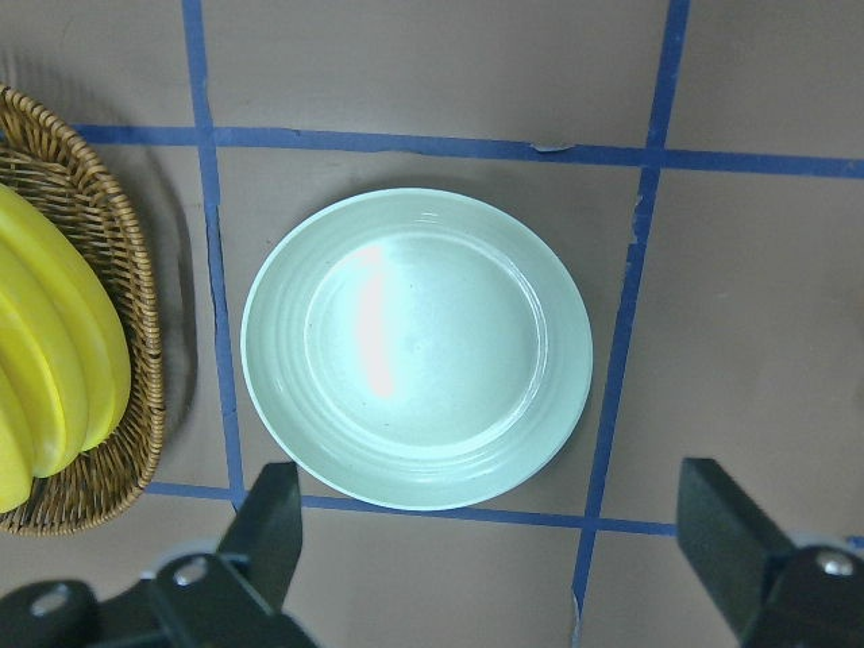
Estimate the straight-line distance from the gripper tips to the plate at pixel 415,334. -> Estimated at 211 mm.
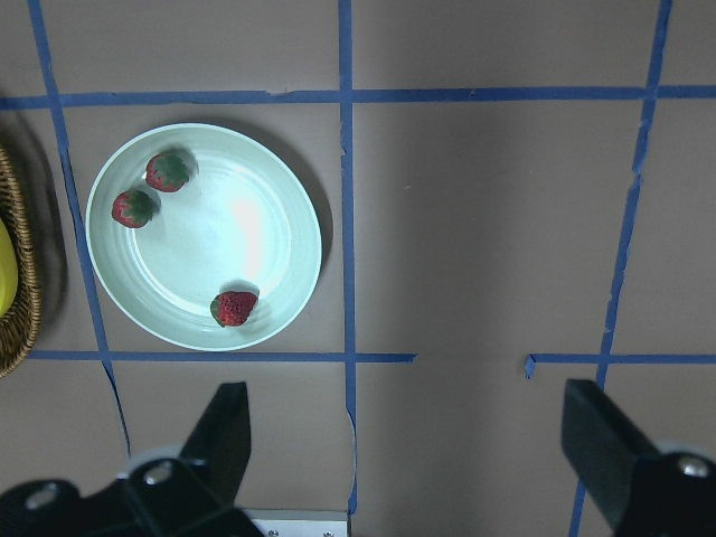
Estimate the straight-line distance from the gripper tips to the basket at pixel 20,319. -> Estimated at 444 mm.
